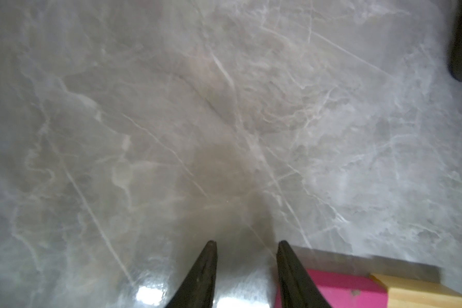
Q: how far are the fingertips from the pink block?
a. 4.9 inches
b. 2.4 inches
b.
